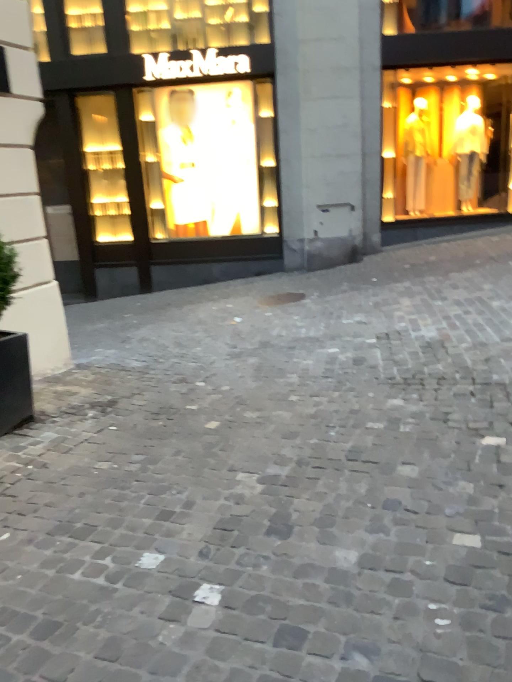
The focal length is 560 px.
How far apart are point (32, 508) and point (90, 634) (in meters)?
1.03

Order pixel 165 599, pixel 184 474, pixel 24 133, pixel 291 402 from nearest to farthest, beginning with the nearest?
pixel 165 599
pixel 184 474
pixel 291 402
pixel 24 133

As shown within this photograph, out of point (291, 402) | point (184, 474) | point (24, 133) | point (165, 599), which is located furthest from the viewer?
point (24, 133)

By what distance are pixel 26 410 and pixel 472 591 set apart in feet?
9.75

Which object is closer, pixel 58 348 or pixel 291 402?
pixel 291 402

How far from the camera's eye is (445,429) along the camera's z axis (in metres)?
3.03

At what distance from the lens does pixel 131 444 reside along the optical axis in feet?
10.8

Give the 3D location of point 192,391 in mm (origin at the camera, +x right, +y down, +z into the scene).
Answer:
(-466, 432, 4180)

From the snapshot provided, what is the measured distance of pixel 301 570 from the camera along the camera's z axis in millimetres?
1952

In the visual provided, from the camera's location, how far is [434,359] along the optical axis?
4.33m

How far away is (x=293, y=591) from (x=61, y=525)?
113 centimetres

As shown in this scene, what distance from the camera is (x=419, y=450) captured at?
2785mm

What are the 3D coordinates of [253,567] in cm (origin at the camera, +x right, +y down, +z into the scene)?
(-1, 83, 199)

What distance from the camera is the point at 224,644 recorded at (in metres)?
1.62

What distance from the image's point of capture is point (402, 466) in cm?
263

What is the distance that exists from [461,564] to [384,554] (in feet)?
0.84

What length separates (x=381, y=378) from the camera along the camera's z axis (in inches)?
157

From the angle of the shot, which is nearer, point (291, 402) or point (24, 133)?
point (291, 402)

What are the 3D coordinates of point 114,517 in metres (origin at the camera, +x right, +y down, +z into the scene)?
(-0.61, 0.80, 2.44)

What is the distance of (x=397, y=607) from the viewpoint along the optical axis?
1.72m

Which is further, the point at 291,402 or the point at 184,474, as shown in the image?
the point at 291,402

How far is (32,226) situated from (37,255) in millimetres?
854

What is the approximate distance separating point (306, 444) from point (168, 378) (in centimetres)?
184
